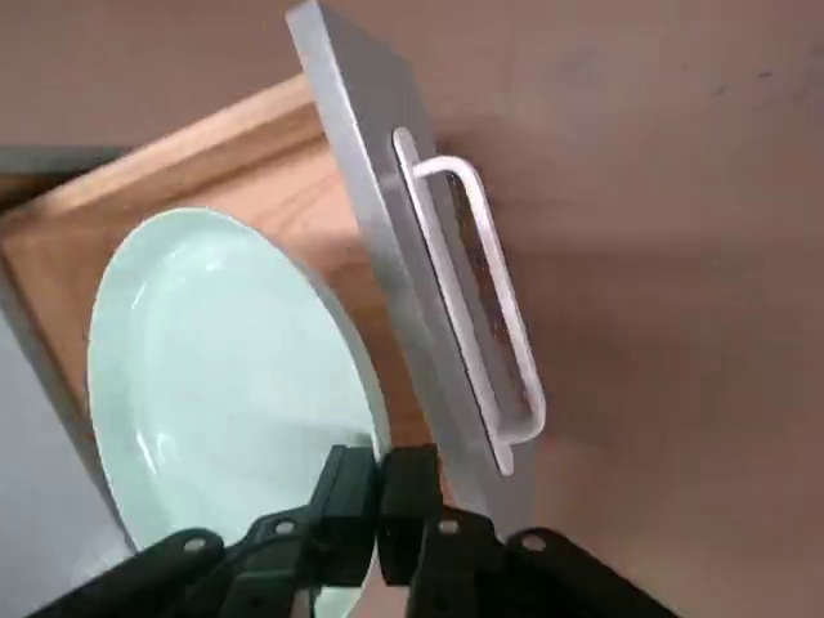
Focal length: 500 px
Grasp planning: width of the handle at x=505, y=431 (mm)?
36 millimetres

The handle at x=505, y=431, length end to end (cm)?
16.5 centimetres

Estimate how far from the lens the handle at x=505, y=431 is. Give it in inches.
11.3 inches

